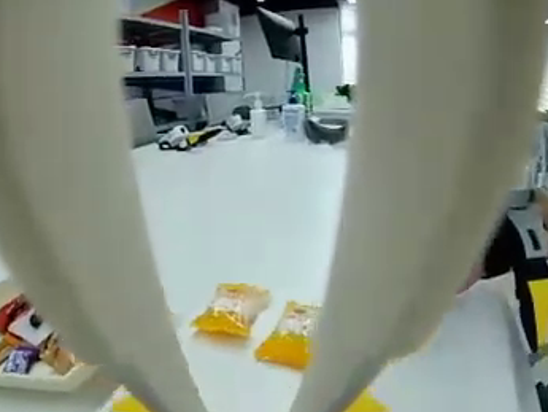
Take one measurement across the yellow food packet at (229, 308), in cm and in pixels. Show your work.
Physical size ≈ 4.0 cm
Endpoints: (213, 298), (254, 323)
Size in the image = √((254 − 213)² + (323 − 298)²) = 48 px
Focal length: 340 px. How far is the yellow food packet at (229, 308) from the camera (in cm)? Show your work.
Depth = focal length × physical size / size in the image = 340 × 4.0 / 48 = 28.3 cm
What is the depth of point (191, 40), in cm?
355.8
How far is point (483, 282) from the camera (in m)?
0.298
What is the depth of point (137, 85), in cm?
308.0
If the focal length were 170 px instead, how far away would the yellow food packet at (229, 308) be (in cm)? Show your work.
Depth = focal length × physical size / size in the image = 170 × 4.0 / 48 = 14.2 cm
